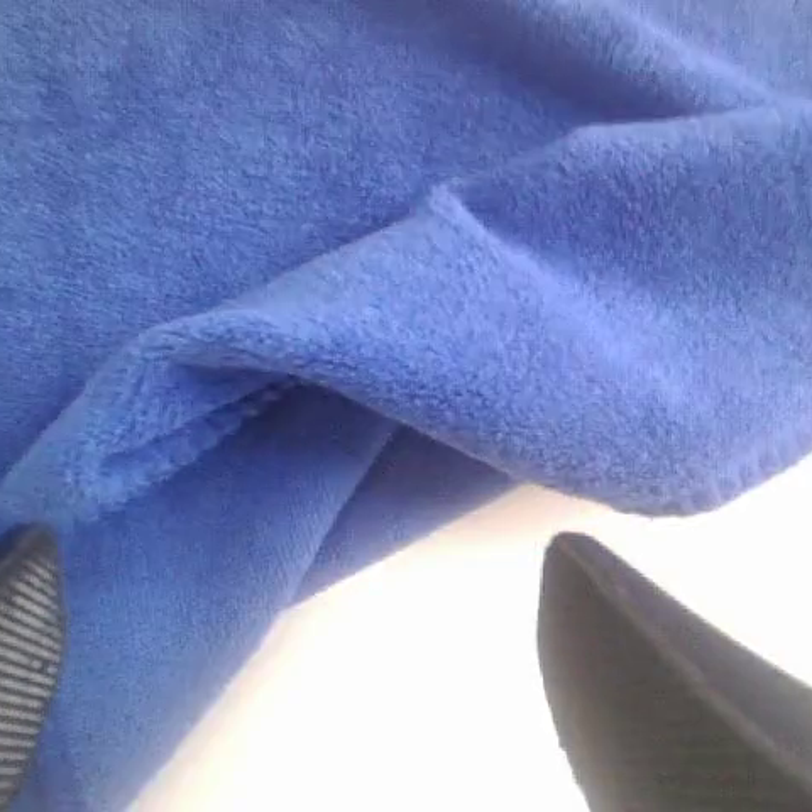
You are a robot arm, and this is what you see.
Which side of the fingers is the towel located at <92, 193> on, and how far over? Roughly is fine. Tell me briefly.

Approximately 40 mm left.

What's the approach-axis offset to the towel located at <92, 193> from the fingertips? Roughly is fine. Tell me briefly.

About 69 mm.

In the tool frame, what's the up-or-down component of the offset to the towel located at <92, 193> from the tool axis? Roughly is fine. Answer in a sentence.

You need 46 mm up.

